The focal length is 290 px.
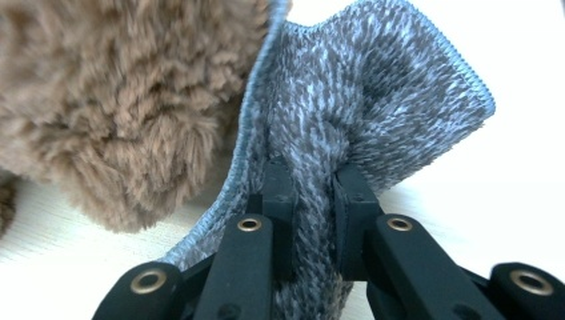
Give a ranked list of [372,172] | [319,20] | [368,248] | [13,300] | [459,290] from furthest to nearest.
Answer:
[319,20], [13,300], [372,172], [368,248], [459,290]

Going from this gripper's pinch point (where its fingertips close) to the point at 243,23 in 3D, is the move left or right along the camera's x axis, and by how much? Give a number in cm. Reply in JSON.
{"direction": "left", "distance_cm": 2.2}

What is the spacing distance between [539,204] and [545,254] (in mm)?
25

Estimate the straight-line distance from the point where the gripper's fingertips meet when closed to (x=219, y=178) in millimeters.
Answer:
66

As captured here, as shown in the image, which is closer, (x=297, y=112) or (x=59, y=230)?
(x=297, y=112)

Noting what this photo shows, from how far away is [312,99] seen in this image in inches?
3.39

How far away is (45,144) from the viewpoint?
0.275ft

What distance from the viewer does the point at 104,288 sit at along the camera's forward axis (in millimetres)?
141

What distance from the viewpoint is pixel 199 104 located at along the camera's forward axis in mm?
96

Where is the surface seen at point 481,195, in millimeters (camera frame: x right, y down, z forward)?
(104, 19, 150)

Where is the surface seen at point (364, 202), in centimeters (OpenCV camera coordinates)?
(2.1, 1.1, 7.3)

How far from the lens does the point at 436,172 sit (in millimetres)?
157

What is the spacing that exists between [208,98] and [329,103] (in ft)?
0.135

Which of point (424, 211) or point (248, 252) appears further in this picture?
point (424, 211)

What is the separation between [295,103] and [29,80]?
7.1 centimetres

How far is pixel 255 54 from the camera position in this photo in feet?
0.293

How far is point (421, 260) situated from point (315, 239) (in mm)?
30

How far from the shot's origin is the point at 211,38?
9.3cm

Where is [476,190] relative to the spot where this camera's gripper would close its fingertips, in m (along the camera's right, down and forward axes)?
(0.093, 0.009, 0.039)

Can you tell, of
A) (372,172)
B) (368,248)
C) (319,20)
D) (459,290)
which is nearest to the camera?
(459,290)

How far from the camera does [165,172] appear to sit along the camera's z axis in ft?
0.313

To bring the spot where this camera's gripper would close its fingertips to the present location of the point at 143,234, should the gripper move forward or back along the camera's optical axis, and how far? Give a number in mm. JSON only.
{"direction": "forward", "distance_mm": 40}

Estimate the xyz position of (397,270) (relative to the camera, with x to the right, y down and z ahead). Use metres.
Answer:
(0.023, 0.022, 0.058)

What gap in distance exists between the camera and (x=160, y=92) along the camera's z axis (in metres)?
0.088

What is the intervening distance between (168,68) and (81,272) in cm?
12.3

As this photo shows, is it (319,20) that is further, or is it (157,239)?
(319,20)

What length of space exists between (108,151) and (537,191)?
0.197 m
